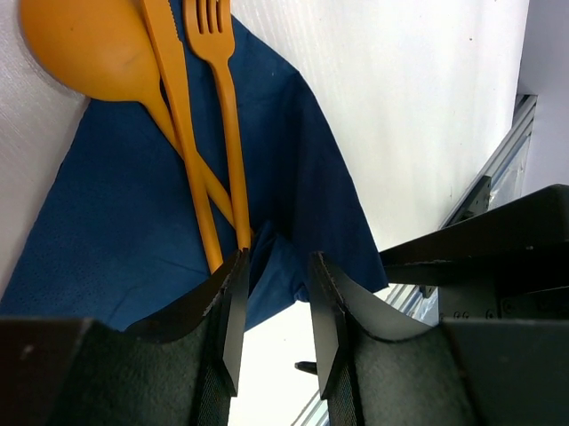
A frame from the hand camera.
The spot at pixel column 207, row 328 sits 7 centimetres from the camera.
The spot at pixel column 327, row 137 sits 18 centimetres from the camera.
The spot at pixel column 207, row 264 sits 19 centimetres from the camera.
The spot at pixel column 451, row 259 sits 15 centimetres from the camera.
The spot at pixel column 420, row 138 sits 33 centimetres from the camera.
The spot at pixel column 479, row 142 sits 45 centimetres from the camera.
